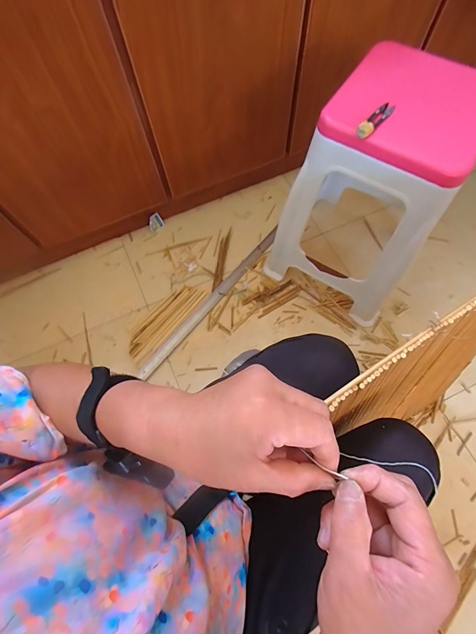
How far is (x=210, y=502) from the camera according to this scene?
357mm

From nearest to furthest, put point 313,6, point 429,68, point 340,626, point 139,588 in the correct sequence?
1. point 340,626
2. point 139,588
3. point 429,68
4. point 313,6

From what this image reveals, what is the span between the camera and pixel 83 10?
0.570m

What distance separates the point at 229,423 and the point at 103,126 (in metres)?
0.782

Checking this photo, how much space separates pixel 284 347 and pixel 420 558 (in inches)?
11.24

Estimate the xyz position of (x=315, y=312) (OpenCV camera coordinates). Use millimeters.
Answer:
(218, -8, 870)

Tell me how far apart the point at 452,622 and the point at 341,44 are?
1325 mm

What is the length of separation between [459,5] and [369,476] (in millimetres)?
1188

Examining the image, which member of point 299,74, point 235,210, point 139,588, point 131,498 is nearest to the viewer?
point 139,588

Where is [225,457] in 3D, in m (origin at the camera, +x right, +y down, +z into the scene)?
(-0.007, 0.082, 0.170)

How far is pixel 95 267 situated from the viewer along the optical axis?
923mm

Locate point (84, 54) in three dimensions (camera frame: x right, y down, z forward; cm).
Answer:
(-28.2, -47.6, 60.3)

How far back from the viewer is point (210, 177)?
923mm

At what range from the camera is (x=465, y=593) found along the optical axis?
0.596 m

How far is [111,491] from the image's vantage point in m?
0.271

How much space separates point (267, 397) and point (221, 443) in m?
0.038

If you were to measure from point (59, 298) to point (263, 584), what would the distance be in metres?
0.866

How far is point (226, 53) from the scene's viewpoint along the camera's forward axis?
676mm

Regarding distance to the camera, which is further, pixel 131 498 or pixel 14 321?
pixel 14 321

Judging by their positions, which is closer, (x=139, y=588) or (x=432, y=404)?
(x=139, y=588)

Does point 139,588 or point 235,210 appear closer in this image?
point 139,588

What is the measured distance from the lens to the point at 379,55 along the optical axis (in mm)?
593

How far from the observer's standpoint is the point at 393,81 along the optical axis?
564mm
